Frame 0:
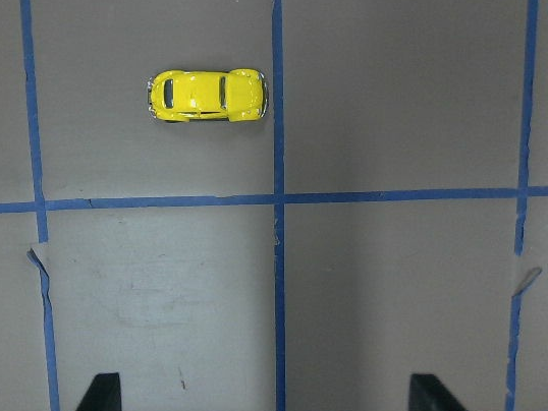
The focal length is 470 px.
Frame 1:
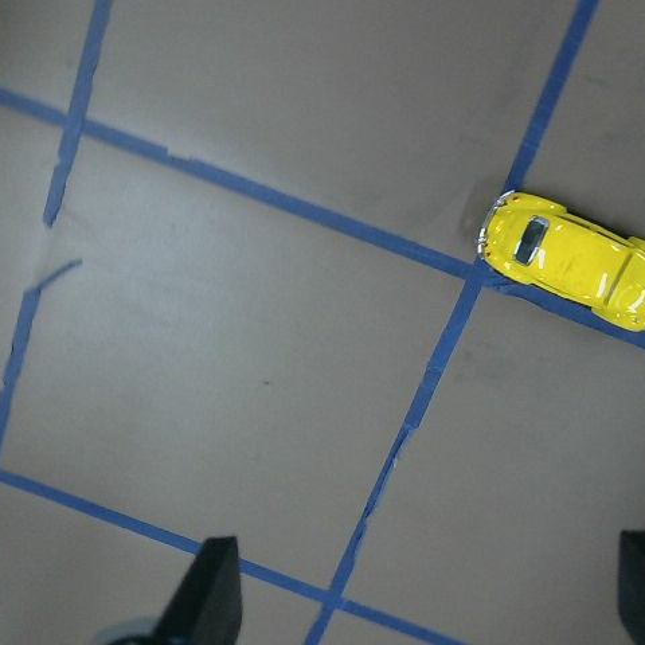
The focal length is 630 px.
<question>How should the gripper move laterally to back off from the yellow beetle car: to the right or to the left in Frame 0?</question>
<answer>Right</answer>
